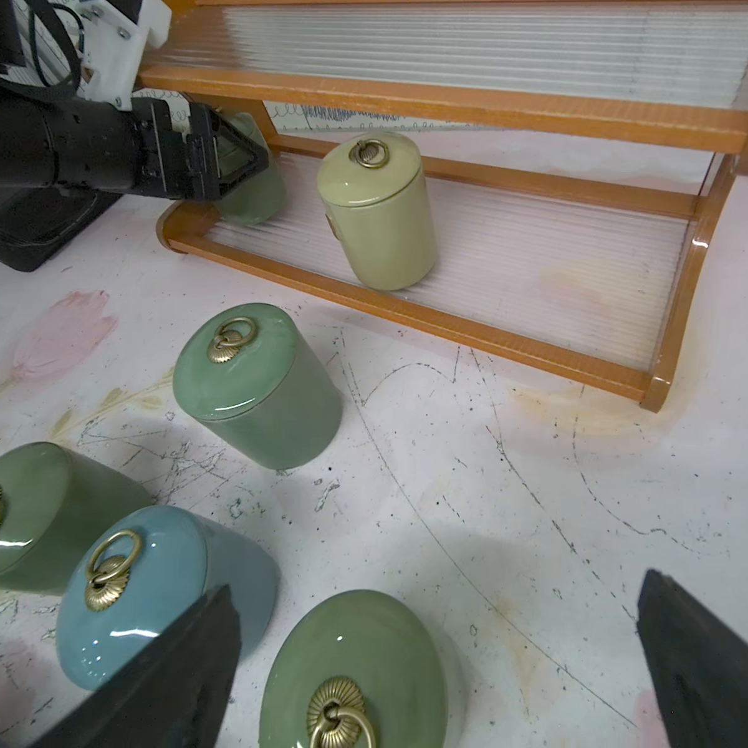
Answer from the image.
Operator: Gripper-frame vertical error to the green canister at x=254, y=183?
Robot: Shift 0.054 meters up.
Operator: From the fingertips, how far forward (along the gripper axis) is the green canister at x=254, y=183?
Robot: Roughly 0.375 meters.
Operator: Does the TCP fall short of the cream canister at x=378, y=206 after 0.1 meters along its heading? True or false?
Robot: true
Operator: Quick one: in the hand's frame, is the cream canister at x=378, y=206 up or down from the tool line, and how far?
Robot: Go 0.050 meters up.
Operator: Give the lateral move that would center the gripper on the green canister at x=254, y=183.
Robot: Should be 0.180 meters to the left.
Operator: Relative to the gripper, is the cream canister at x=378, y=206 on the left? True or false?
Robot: true
